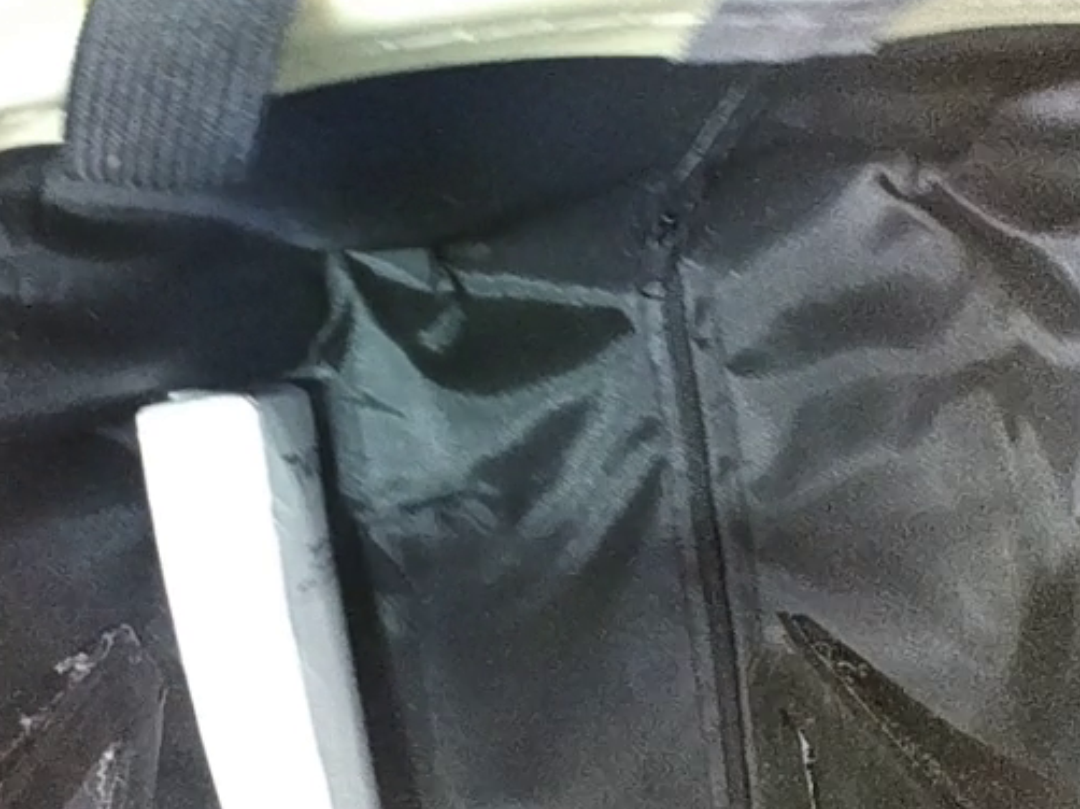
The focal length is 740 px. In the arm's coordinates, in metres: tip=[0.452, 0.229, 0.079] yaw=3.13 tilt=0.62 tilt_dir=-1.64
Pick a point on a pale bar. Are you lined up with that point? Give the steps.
Pale bar: pixel (244, 601)
Spot straight below the gripper: (447, 578)
Gap right in the image ≈ -0.039 m
Gap up in the image ≈ 0.001 m
Image right, in the arm's axes = (cos(yaw), sin(yaw)) = (cos(3.13), sin(3.13)) = (-1.000, 0.012)
Image up, in the arm's axes = (-sin(yaw), cos(yaw)) = (-0.012, -1.000)
Move = gap right × image right + gap up × image up = -0.039 × (-1.000, 0.012) + 0.001 × (-0.012, -1.000) = (0.039, -0.001) m
Goal = tip + move = (0.452, 0.229) + (0.039, -0.001) = (0.491, 0.228) m
Distance to move = √(0.039² + (-0.001)²) = 0.039 m
Lined up (within 0.02 m)? 0.039 ≥ 0.02, so no
